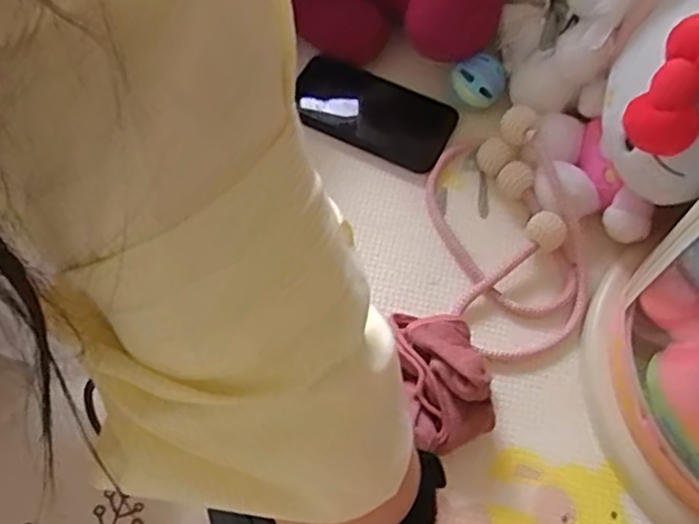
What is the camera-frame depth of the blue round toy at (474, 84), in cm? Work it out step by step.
Opposite edges: (479, 53), (479, 110)
Physical size across the line of sight ≈ 5.2 cm
Apparent size = 110 - 53 = 57 px
Focal length ≈ 660 px
Depth = focal length * physical size / apparent size = 660 * 5.2 / 57 = 60.2 cm
